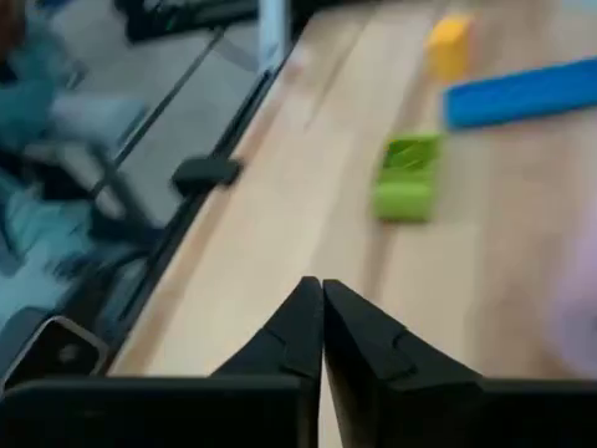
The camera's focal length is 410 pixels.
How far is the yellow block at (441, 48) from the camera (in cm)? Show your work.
Physical size ≈ 2.9 cm
Edges: (427, 48), (469, 48)
Size in pixels = 469 − 427 = 42 px
Distance from the camera = focal length × physical size ÷ size in pixels = 410 × 2.9 ÷ 42 = 28.3 cm
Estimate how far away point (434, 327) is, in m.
0.19
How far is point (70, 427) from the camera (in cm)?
3.6
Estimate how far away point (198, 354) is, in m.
0.22
